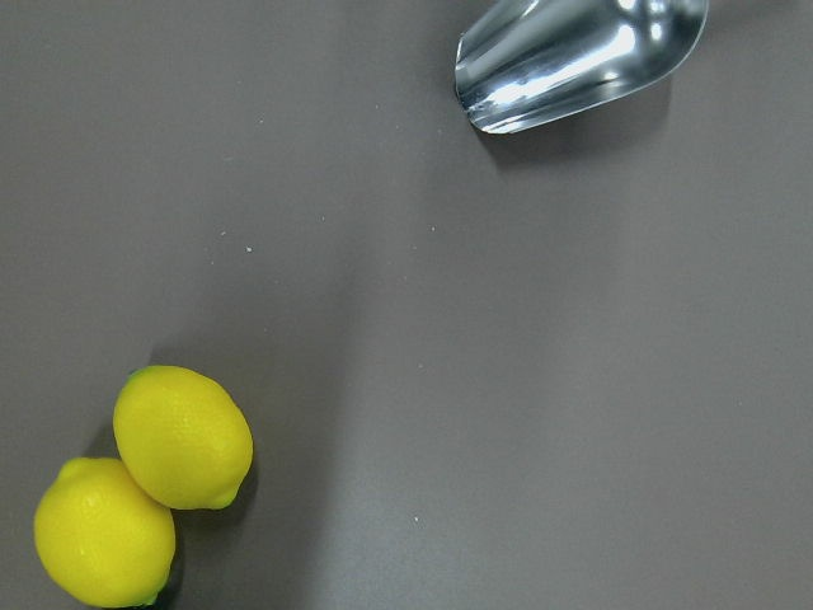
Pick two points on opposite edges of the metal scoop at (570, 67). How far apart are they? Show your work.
Physical span ≈ 13.1 cm
Edge pixels: (455, 67), (677, 67)
Span in the image = 677 - 455 = 222 px
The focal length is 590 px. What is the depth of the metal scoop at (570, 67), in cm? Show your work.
Distance from the camera = focal length · physical span / span in the image = 590 · 13.1 / 222 = 34.8 cm
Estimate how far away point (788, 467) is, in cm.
36.8
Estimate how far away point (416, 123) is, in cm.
38.2
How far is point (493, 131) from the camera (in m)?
0.368
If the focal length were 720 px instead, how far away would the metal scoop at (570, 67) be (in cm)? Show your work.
Distance from the camera = focal length · physical span / span in the image = 720 · 13.1 / 222 = 42.5 cm
